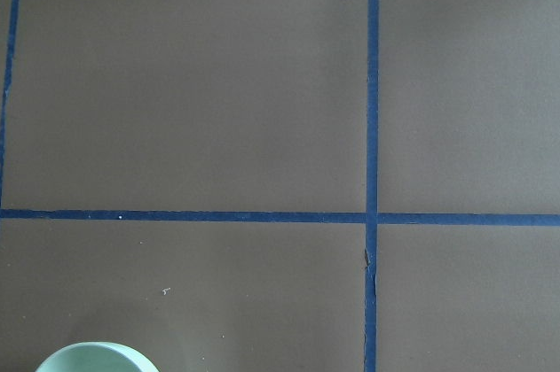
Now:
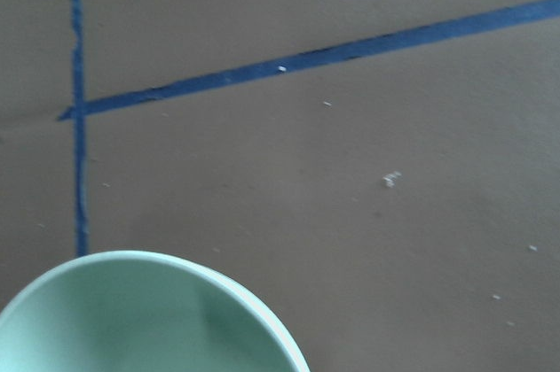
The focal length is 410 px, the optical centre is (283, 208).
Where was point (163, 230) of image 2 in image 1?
[41, 299]
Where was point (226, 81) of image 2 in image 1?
[88, 216]
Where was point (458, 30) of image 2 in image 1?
[210, 217]
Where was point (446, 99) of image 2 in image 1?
[199, 253]
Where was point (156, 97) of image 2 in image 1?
[46, 217]
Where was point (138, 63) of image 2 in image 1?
[37, 192]
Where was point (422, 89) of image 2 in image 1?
[189, 245]
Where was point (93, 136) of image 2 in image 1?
[4, 232]
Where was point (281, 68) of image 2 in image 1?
[120, 216]
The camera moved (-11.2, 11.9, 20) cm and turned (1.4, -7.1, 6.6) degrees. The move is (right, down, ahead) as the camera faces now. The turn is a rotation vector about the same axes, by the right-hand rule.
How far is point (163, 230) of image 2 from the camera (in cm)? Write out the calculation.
Match in image 1: (41, 299)
Lens distortion: small
Corrected for the turn = (41, 299) rotated by (-1.4, 7.1, -6.6) degrees = (115, 327)
Shift in y = 327 - 230 = 97 px
Pixels from centre = 327 - 208 = 119 px
Depth = (focal length * move down - pixels from centre * move ahead) / shift = (410 * 11.9 - 119 * 20) / 97 = (4879 - 2380) / 97 = 2499 / 97 = 25.8 cm
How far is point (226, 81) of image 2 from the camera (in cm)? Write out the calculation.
Match in image 1: (88, 216)
Lens distortion: small
Corrected for the turn = (88, 216) rotated by (-1.4, 7.1, -6.6) degrees = (149, 244)
Shift in y = 244 - 81 = 163 px
Pixels from centre = 244 - 208 = 36 px
Depth = (focal length * move down - pixels from centre * move ahead) / shift = (410 * 11.9 - 36 * 20) / 163 = (4879 - 720) / 163 = 4159 / 163 = 25.5 cm
